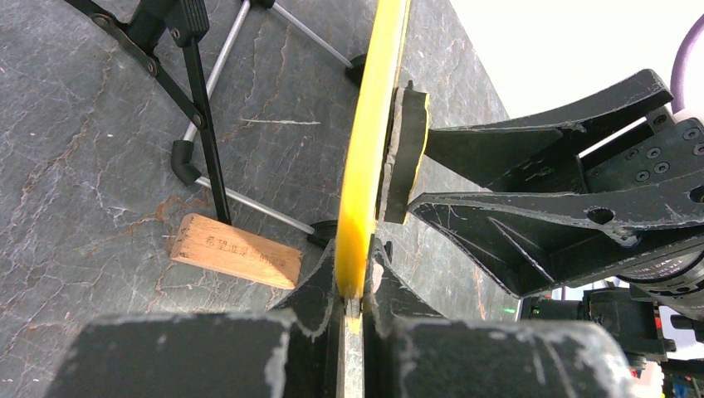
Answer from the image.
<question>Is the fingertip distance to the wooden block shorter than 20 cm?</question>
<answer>yes</answer>
